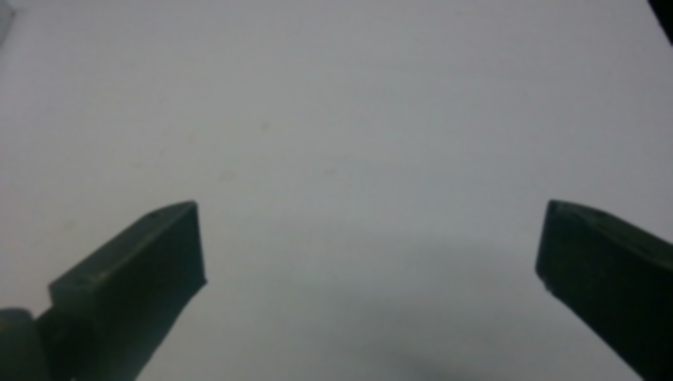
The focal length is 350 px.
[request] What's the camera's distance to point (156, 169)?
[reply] 8 inches
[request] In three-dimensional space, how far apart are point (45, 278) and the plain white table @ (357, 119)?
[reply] 7 inches
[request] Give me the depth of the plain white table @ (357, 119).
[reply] 8 inches
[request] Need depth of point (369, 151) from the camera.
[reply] 8 inches
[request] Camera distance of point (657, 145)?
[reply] 7 inches
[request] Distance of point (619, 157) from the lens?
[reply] 7 inches
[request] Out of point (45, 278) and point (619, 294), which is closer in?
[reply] point (619, 294)
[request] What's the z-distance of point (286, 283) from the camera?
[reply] 6 inches
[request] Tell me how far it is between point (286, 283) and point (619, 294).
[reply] 5 inches
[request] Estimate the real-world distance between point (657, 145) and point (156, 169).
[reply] 11 inches
